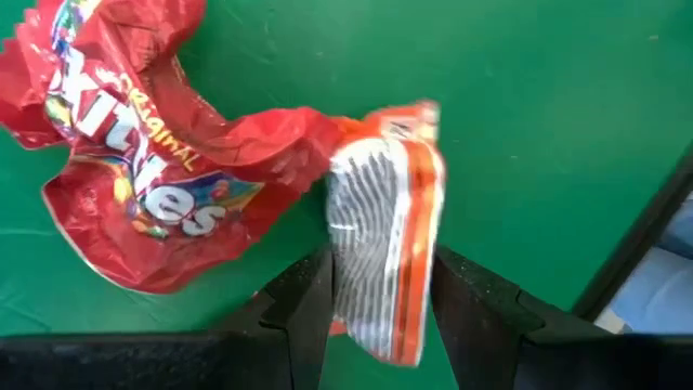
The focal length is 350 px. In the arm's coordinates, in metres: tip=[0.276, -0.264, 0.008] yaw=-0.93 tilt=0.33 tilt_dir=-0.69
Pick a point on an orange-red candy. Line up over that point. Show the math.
Orange-red candy: pixel (386, 249)
Going straight down, the gripper lands at: (382, 259)
Offset right in the picture: about -0.006 m
Offset up in the picture: about 0.011 m
Picture right, in the arm's axes = (cos(yaw), sin(yaw)) = (cos(-0.93), sin(-0.93)) = (0.598, -0.802)
Picture up, in the arm's axes = (-sin(yaw), cos(yaw)) = (0.802, 0.598)
Move = offset right * picture right + offset up * picture up = -0.006 * (0.598, -0.802) + 0.011 * (0.802, 0.598) = (0.005, 0.011) m
Target = tip + move = (0.276, -0.264) + (0.005, 0.011) = (0.281, -0.253) m
Distance to move = sqrt(0.005^2 + 0.011^2) = 0.012 m
Lined up before moving (within 0.02 m)? 0.012 < 0.02, so yes
